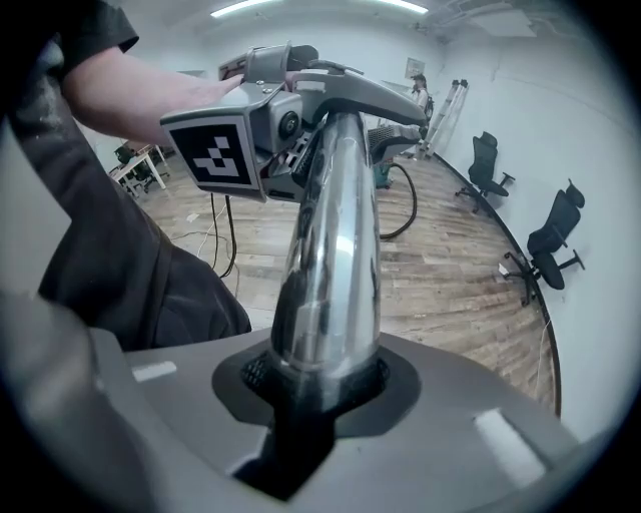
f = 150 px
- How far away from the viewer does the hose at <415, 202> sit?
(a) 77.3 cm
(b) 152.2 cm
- b
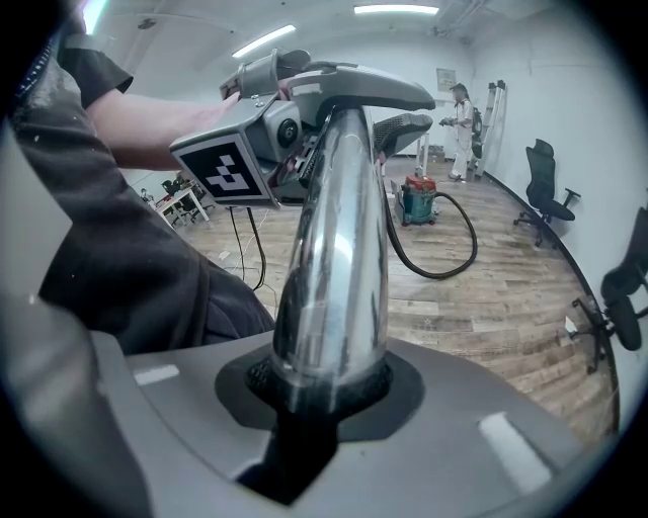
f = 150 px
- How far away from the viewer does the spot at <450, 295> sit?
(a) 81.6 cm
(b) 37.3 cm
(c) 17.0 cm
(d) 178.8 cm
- a
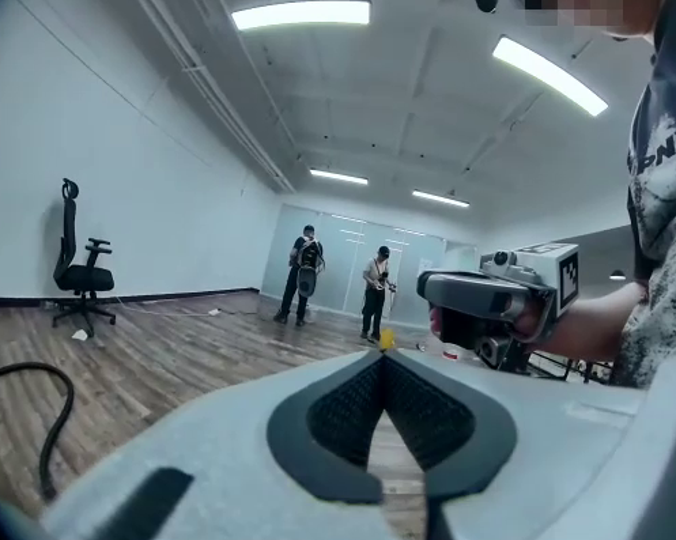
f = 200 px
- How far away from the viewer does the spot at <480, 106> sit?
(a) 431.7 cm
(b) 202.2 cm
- b
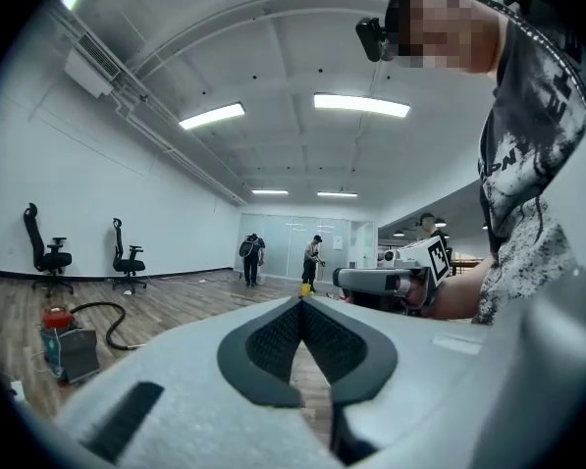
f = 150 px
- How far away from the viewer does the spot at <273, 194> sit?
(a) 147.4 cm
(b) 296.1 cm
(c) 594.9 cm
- c
